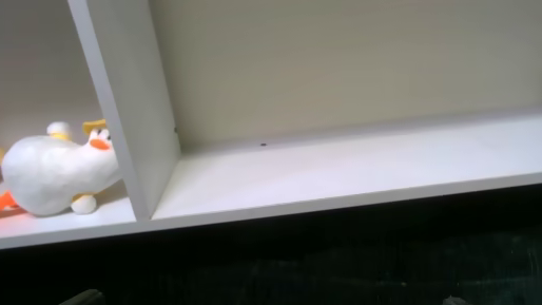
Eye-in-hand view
Q: What's the approach distance from the fingertips to the divider at pixel [128, 106]?
A: Roughly 21.9 cm ahead of the tips.
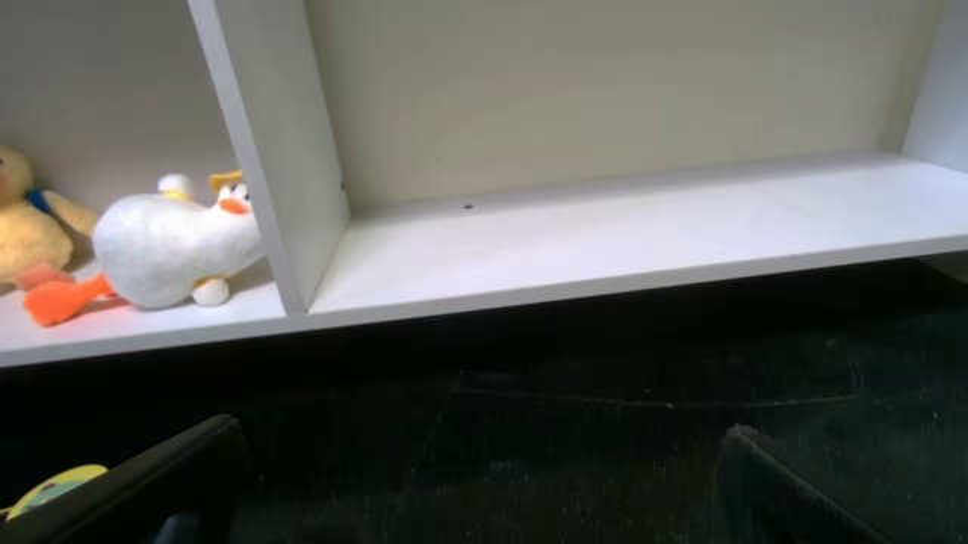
Q: What's the approach distance from the fingertips to the white duck plush?
A: Roughly 20.8 cm ahead of the tips.
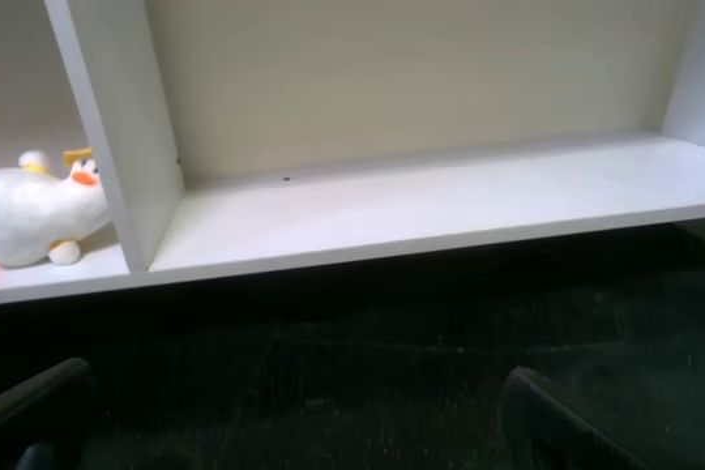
Q: What's the approach distance from the fingertips to the white duck?
A: Roughly 20.9 cm ahead of the tips.
